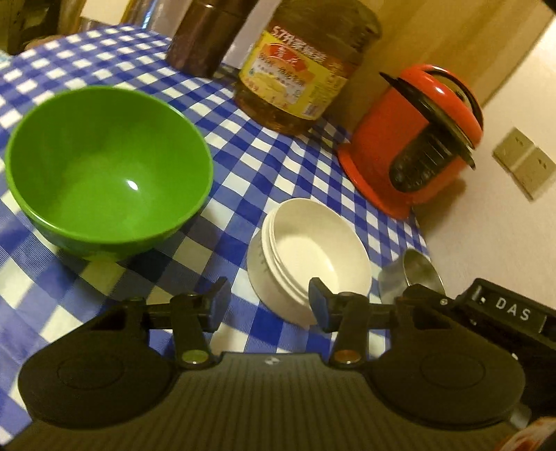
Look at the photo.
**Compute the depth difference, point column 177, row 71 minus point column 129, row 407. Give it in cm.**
Point column 177, row 71 is farther from the camera than point column 129, row 407 by 35.7 cm.

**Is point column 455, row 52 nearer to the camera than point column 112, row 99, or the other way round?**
Of point column 112, row 99 and point column 455, row 52, the camera is closer to point column 112, row 99.

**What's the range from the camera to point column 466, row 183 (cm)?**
In this image, the depth of point column 466, row 183 is roughly 44.6 cm.

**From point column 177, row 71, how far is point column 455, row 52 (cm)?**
The 3D distance between point column 177, row 71 and point column 455, row 52 comes to 60.0 cm.

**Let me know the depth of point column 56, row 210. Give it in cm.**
The range from the camera to point column 56, row 210 is 15.1 cm.

